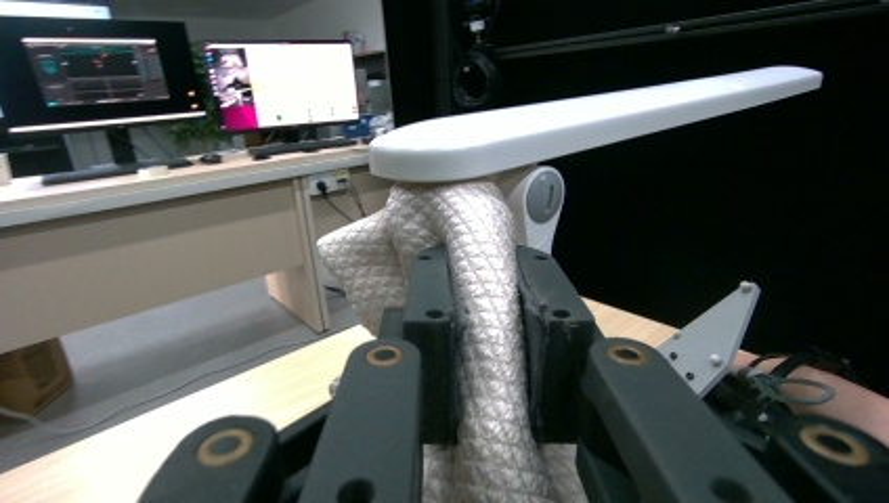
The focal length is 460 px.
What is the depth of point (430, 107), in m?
1.606
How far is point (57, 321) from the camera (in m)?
1.363
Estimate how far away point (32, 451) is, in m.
1.366
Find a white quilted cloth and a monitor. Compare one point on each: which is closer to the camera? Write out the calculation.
White quilted cloth: at (495, 468), depth ≈ 8.0 cm
Monitor: at (282, 82), depth ≈ 191.1 cm
Comparison: 8.0 < 191.1
Answer: white quilted cloth
